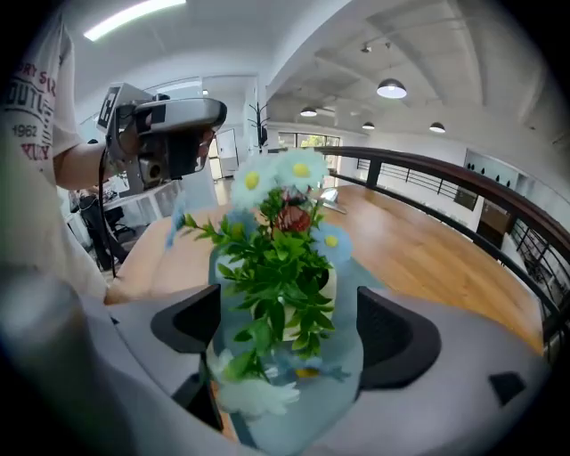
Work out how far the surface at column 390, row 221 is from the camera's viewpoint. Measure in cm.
36.3

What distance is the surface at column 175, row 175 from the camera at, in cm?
15.3

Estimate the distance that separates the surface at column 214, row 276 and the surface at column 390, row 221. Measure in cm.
48.5

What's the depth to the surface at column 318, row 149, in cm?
117.6

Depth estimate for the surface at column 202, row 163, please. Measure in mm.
162

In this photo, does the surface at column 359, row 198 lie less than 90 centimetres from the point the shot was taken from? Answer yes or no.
yes

